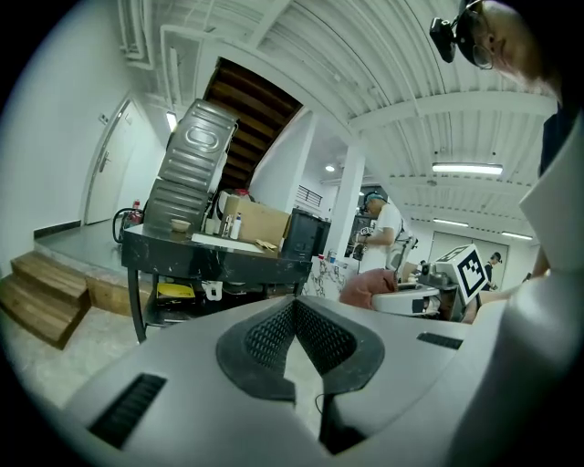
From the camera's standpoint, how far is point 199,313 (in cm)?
70.4

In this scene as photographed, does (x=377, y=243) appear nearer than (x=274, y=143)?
Yes

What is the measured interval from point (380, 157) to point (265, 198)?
244.1 cm

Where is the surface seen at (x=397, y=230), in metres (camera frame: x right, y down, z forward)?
(0.916, -0.004, 1.033)

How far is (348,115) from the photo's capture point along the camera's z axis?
164.0cm

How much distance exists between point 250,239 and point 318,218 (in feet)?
3.766

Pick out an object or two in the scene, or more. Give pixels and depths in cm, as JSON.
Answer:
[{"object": "bowl", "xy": [181, 224], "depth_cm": 65.9}]

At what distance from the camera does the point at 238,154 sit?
7.234 ft

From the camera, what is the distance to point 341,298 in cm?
20.3

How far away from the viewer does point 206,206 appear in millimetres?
1148

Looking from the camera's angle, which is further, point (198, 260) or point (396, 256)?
point (396, 256)

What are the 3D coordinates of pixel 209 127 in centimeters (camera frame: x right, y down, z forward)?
(-76.4, -95.8, 97.9)

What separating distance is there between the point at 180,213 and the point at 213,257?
819 millimetres

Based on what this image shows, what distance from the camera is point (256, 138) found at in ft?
6.751

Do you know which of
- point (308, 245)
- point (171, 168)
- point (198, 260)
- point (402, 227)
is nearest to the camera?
point (198, 260)

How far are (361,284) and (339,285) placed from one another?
3.934 ft

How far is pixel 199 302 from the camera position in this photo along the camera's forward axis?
2.618ft

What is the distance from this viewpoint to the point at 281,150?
2.068 metres
